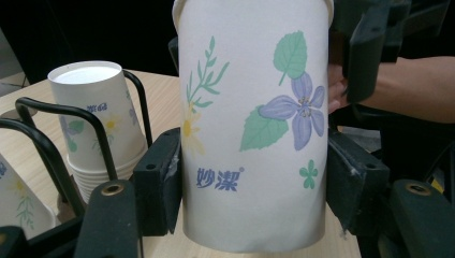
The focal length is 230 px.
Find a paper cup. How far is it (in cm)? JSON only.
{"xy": [253, 54], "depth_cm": 6.9}
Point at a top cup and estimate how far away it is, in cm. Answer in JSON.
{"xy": [89, 87], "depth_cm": 17.2}
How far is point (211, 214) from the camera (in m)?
0.076
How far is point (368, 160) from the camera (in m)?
0.072
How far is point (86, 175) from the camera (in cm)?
20.5
